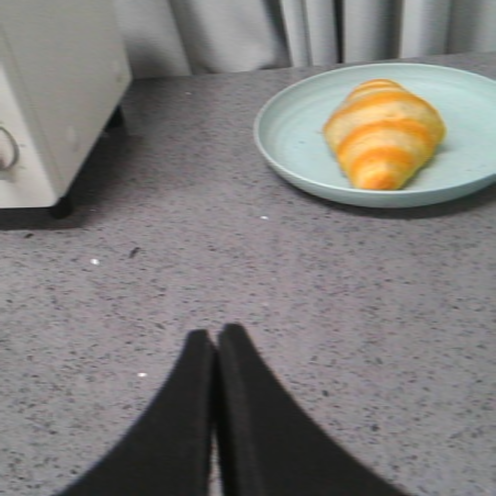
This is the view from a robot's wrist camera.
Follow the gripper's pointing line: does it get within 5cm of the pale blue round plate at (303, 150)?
no
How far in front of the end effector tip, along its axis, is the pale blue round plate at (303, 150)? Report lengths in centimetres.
~33.1cm
